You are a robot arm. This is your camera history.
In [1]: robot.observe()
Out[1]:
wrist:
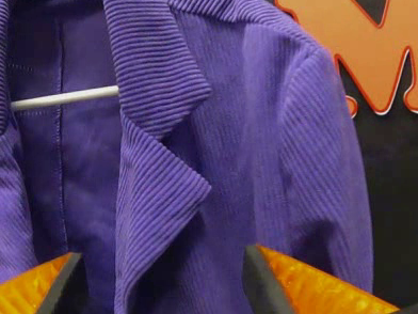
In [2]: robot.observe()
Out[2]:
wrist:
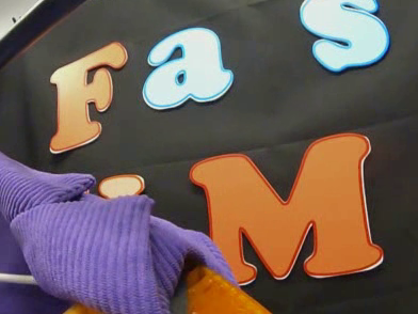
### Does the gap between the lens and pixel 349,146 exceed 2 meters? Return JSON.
{"result": false}

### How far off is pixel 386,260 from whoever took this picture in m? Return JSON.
{"result_m": 0.548}

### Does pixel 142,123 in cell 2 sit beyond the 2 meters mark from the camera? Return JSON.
{"result": false}

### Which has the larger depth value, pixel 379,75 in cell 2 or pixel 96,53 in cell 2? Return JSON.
{"result": "pixel 96,53 in cell 2"}

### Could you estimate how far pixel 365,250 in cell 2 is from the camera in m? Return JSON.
{"result_m": 0.571}

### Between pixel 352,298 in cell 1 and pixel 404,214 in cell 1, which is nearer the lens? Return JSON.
{"result": "pixel 352,298 in cell 1"}

